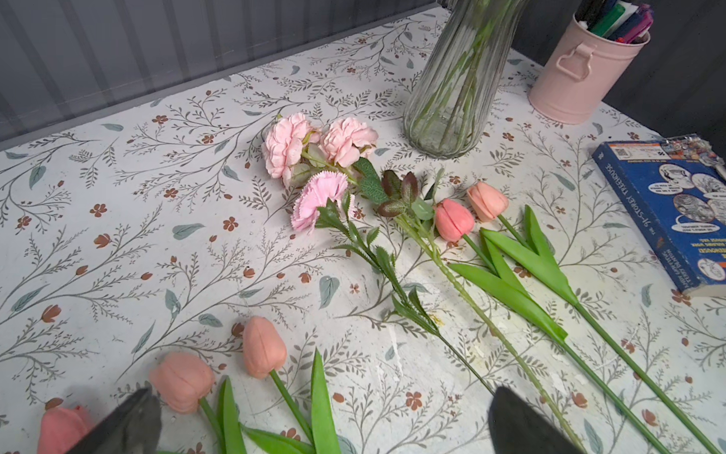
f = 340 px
- Say how far the blue book at (694, 218) is from the pink pen cup at (586, 67). Round it. Spell it out.
- twenty-one centimetres
- Camera distance of the blue book at (694, 218)? Round it. Spell it out.
- forty-three centimetres
- I'm wondering how far the point at (521, 8) is from the point at (137, 321). Round it. Spell it out.
- forty-four centimetres
